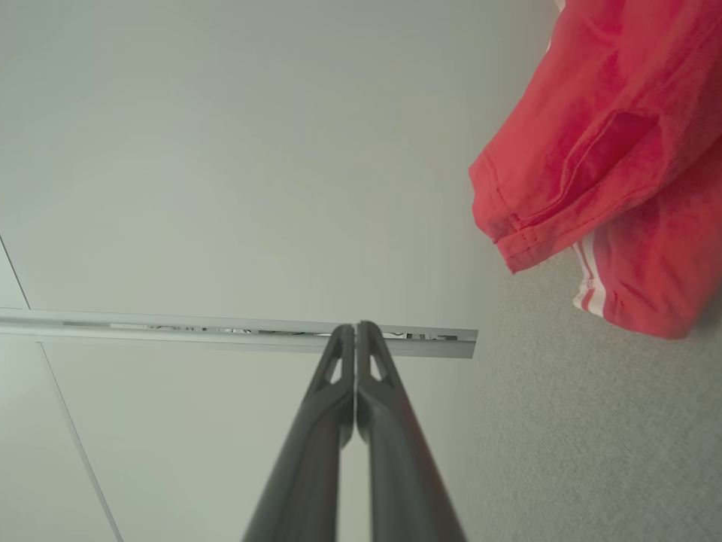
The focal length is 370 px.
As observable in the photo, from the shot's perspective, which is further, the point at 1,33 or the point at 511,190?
the point at 1,33

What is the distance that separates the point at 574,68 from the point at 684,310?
140 millimetres

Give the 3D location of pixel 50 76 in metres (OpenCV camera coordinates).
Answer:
(-0.438, -0.274, 0.490)

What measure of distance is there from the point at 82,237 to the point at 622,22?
2.389 feet

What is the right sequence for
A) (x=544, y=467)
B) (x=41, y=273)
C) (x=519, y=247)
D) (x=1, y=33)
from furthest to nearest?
(x=41, y=273) > (x=1, y=33) > (x=544, y=467) > (x=519, y=247)

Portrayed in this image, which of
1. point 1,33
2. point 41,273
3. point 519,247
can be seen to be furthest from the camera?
point 41,273

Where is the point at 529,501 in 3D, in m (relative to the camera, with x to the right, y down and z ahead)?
(0.136, 0.186, 0.298)

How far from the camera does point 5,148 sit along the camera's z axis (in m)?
0.529

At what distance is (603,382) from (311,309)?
499 mm

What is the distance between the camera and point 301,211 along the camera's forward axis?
22.71 inches

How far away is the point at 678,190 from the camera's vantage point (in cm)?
15.0

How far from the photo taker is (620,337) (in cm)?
20.1

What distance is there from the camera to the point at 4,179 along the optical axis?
54.8cm

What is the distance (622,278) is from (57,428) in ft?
3.435

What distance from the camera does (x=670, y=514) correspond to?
6.39 inches

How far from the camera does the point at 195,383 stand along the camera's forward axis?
722 mm

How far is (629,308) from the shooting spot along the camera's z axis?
0.537 ft

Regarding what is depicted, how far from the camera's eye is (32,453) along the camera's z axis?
0.804 m

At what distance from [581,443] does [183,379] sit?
69.8cm

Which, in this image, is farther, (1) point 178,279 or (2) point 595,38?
(1) point 178,279

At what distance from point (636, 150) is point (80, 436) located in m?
1.054

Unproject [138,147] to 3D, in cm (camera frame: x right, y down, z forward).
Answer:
(-33.3, -18.5, 53.8)

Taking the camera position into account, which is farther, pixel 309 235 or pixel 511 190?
pixel 309 235
